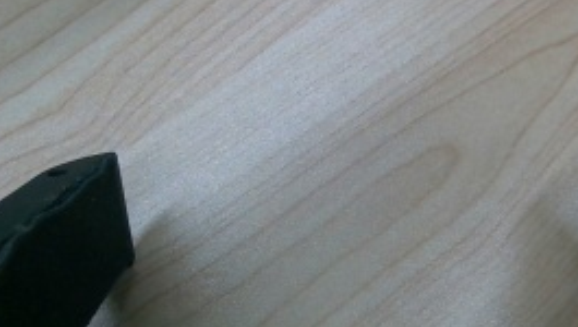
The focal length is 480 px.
Q1. For this image, determine the depth of the point at [446, 282]. Use m. Round it.
A1. 0.09 meters

Q2. I need to know which is nearer the camera, the point at [330, 70] or the point at [515, 325].
A2. The point at [515, 325]

Q3. I'm checking: the point at [570, 77] further than 0.2 meters from the camera? Return a boolean.
A3. False

Q4. Give me the range from the camera to the point at [336, 55]. Use m. Round it.
A4. 0.12 meters

Q5. Estimate depth: the point at [175, 127]. Use m. Round it.
A5. 0.11 meters

Q6. Check whether the distance from the camera to the point at [289, 27] exceeds 0.2 meters. Return a boolean.
A6. False

